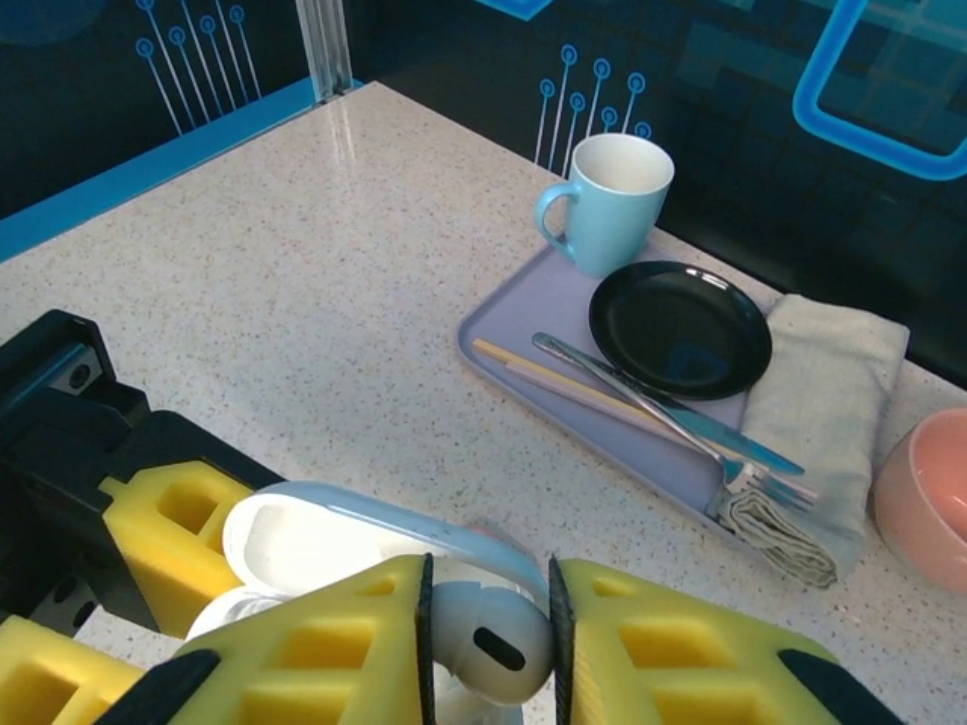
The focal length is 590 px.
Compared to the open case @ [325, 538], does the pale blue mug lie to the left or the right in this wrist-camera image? right
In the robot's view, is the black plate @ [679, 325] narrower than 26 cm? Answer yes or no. yes
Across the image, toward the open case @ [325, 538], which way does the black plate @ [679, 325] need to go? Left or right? left
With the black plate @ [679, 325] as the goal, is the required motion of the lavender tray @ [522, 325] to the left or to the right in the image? right
